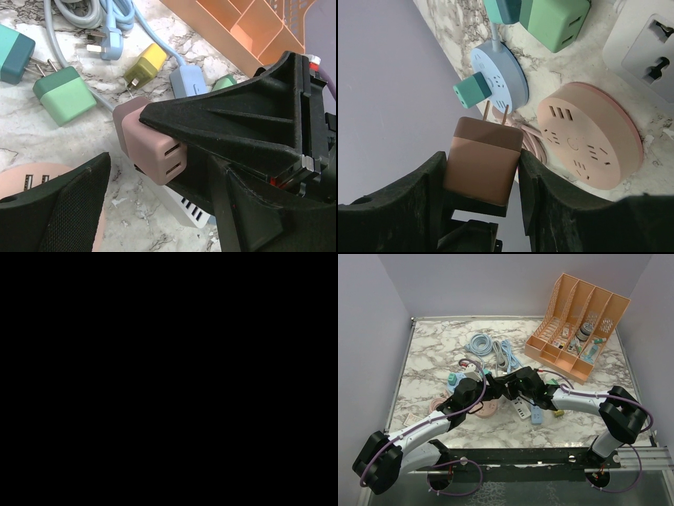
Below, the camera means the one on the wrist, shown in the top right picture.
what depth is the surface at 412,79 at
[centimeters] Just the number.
61.0
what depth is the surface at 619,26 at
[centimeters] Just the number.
12.0
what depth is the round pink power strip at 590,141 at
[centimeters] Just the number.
20.3
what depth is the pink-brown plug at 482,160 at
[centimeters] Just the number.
13.0
